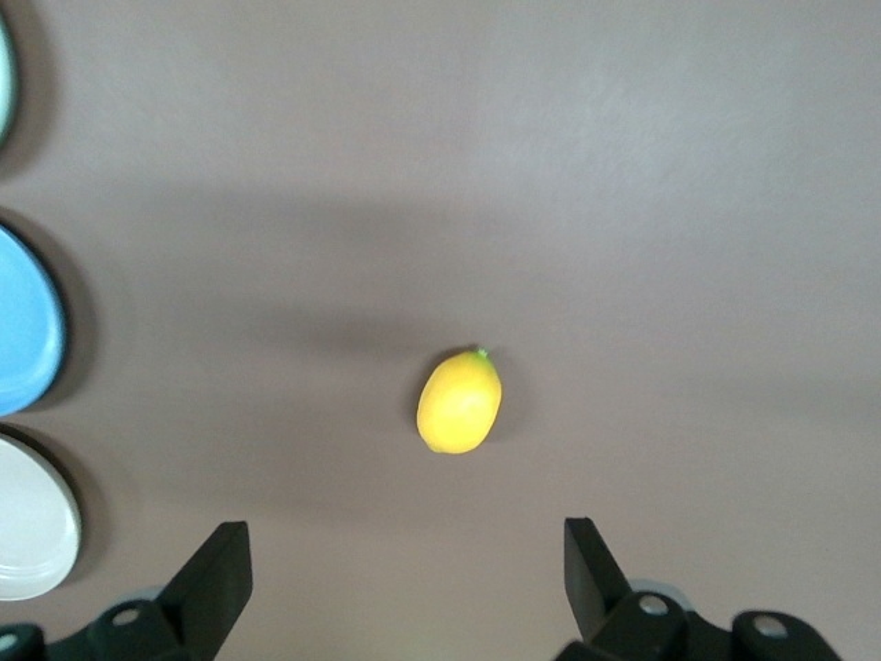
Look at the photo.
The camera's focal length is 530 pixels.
(1) Camera view: the lemon left or right of the gripper?
Solution: The lemon? right.
(2) Along the approach direction, how far is the lemon past the fingertips?
Solution: 23.2 cm or so.
